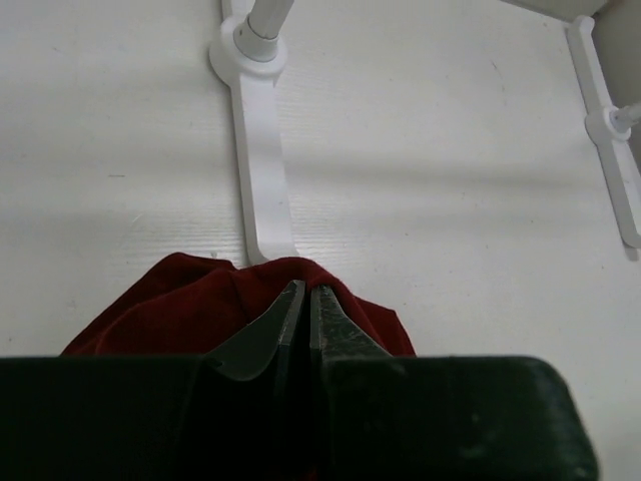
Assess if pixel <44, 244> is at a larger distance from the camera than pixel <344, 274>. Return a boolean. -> False
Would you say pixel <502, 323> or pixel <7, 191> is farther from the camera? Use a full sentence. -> Comparing how far pixel <502, 323> and pixel <7, 191> are from the camera, the farther is pixel <502, 323>.
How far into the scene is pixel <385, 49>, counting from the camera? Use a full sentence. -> From where the picture was taken, pixel <385, 49> is about 16.2 in away.
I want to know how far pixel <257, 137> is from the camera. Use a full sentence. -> The distance between the lens and pixel <257, 137> is 11.5 in.
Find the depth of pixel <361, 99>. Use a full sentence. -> Along the camera's viewing axis, pixel <361, 99> is 14.9 in out.
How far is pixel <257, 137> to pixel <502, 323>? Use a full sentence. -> Taking depth into account, pixel <257, 137> and pixel <502, 323> are 11.2 in apart.
